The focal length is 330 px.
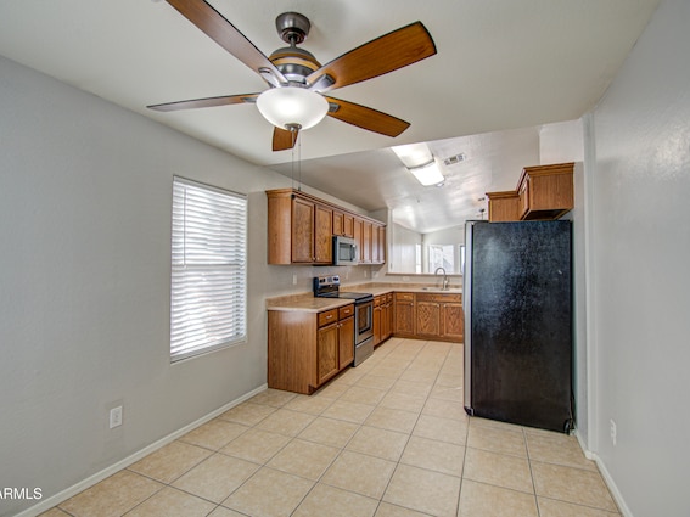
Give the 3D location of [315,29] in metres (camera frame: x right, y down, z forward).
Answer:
(-0.13, -1.02, 1.46)

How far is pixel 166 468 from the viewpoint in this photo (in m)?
2.19

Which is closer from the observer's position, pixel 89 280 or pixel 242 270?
pixel 89 280

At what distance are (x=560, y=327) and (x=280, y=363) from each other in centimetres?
265

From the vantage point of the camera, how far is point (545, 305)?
2685 millimetres

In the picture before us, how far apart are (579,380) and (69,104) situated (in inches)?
152

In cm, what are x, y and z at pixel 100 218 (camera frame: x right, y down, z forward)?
(-157, -26, 211)

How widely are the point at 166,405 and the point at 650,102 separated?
344 cm

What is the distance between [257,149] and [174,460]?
2.54 metres

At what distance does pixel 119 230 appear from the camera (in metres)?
2.22

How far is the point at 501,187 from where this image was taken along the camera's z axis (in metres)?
6.10

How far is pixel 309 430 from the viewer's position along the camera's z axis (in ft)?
8.81

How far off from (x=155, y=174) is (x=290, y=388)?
240cm

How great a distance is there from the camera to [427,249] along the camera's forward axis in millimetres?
12089

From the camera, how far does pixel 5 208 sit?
67.0 inches

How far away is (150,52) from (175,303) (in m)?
1.77

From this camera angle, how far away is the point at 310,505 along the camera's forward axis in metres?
1.85

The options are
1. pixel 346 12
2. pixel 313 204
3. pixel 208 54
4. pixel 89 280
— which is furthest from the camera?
pixel 313 204

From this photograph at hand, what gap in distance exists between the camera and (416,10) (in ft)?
4.44

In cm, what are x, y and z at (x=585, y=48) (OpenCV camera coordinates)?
(118, -103, 160)

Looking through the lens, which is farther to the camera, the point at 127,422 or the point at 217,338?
the point at 217,338

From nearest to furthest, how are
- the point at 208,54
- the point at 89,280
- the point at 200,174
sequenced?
1. the point at 208,54
2. the point at 89,280
3. the point at 200,174
